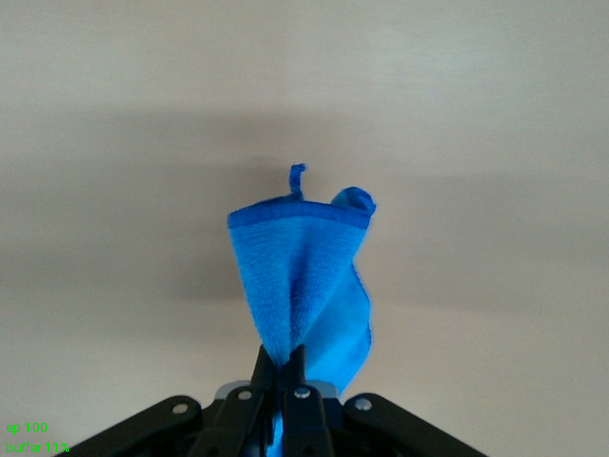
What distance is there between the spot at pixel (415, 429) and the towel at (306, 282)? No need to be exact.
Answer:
About 9 centimeters apart.
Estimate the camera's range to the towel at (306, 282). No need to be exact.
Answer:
That's 17 centimeters.
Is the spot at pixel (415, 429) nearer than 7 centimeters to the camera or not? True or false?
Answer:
False.
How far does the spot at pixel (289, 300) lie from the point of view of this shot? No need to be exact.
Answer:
Somewhere near 17 centimeters.
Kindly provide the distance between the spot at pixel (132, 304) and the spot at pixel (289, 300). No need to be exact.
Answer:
approx 34 centimeters
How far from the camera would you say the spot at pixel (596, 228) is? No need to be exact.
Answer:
It's 37 centimeters away.
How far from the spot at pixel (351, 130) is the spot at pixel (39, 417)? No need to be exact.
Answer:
They're about 58 centimeters apart.
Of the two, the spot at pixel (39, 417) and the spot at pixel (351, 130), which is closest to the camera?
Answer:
Closer: the spot at pixel (351, 130)
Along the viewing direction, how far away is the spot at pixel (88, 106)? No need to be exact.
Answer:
I'd say 37 centimeters.
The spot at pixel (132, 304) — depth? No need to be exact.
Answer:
About 44 centimeters.
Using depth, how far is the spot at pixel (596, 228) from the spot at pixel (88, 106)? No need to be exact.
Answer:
Straight line: 52 centimeters.
